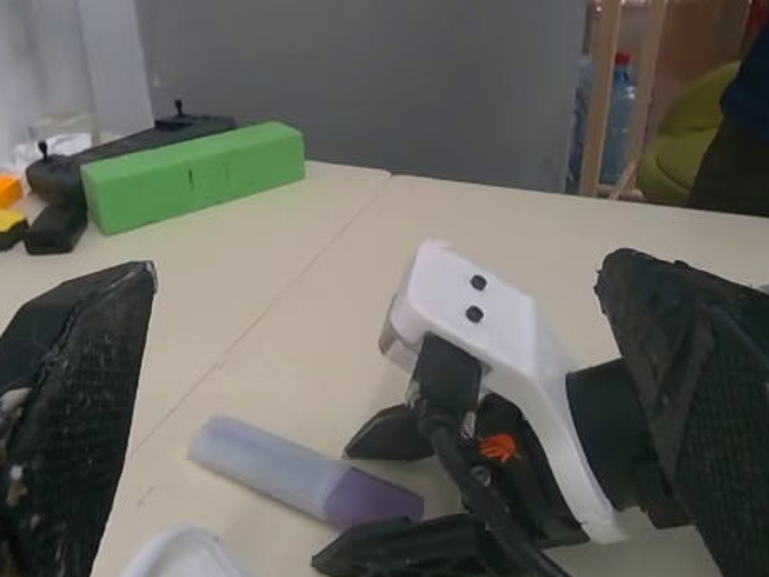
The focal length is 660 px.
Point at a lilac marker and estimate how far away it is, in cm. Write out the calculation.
Pixel: (337, 494)
Edge pixels: (294, 507), (318, 452)
Apparent size = √((318 − 294)² + (507 − 452)²) = 60 px
Real size ≈ 2.7 cm
Distance = focal length × real size ÷ apparent size = 660 × 2.7 ÷ 60 = 29.7 cm
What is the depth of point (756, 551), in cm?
6.8
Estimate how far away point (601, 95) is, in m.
1.111
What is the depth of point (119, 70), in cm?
85.1
